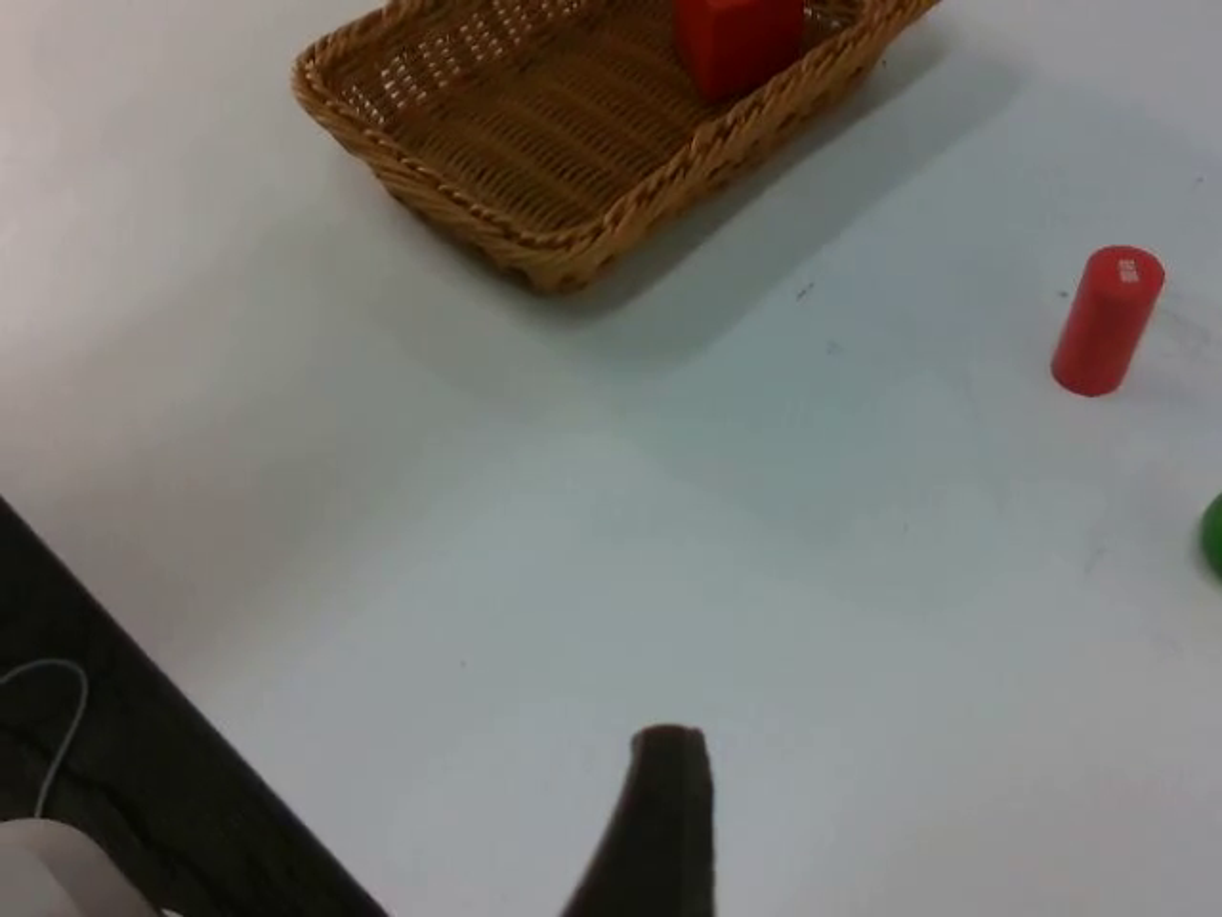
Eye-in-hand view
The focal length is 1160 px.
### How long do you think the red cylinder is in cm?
6.5cm

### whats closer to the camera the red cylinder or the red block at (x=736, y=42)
The red cylinder

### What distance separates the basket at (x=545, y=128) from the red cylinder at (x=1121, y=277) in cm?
29.6cm

